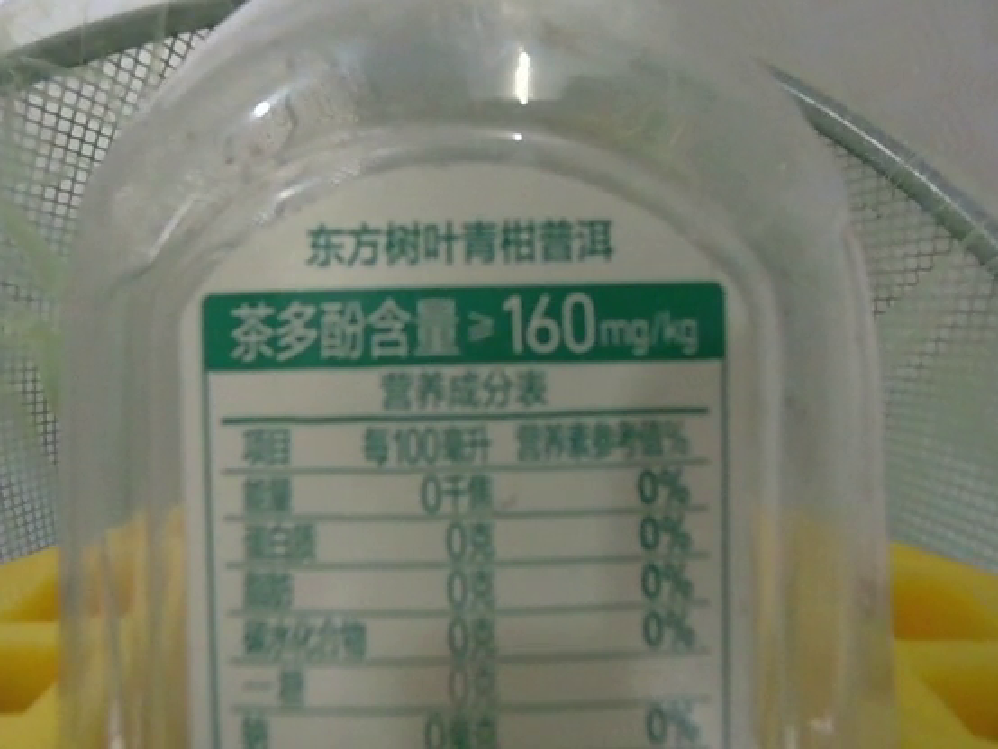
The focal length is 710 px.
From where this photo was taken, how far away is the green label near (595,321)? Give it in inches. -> 2.1 in.
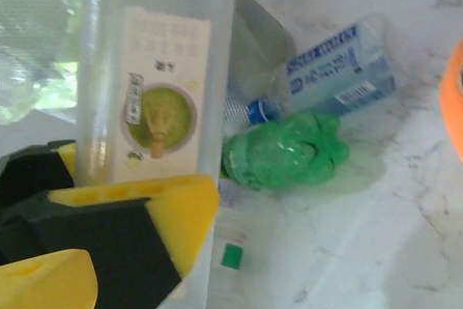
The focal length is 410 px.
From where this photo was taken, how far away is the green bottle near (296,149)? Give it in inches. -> 12.4 in.
